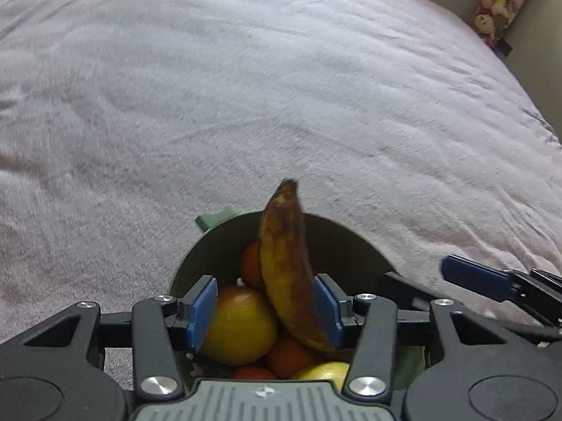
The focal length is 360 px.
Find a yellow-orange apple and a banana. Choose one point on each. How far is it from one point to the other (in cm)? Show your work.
Yellow-orange apple: at (239, 328), depth ≈ 23.8 cm
Banana: at (286, 261), depth ≈ 23.6 cm
Offset across the image ≈ 5.8 cm
Depth offset = 23.8 - 23.6 = 0.2 cm
Distance = √(offset across the image² + depth offset²) = √(5.8² + 0.2²) = 5.8 cm
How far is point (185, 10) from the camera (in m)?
0.594
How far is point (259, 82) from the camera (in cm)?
50.2
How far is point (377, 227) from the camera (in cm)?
39.2
